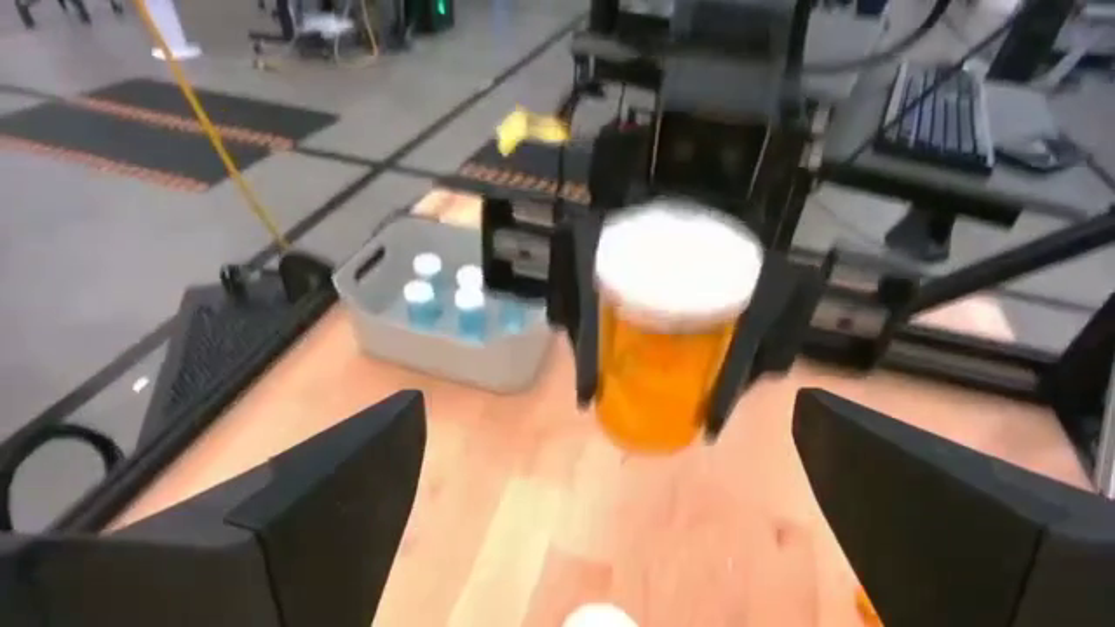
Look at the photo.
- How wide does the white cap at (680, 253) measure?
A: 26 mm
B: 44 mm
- B
